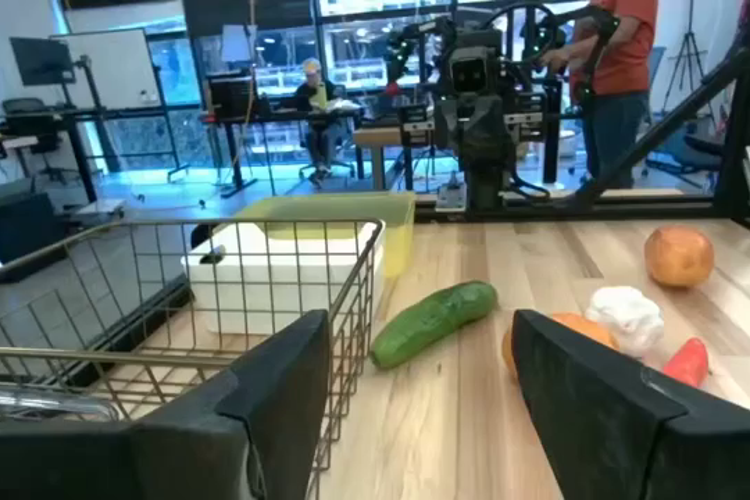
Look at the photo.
Query: If the green cucumber stays put and the garlic is nudged sideways toward it, is the garlic nudged right or left?
Result: left
Query: If the robot grabbed at the view's centre and missed the garlic, on which side of the garlic did that attempt land, left or right?
Result: left
Query: Which side should I shove the carrot from, left or right, so it slides out of the frame across the more distant side edge?
Result: right
Query: Should the camera swing left or right to carry the carrot away from the centre of the view?
Result: left
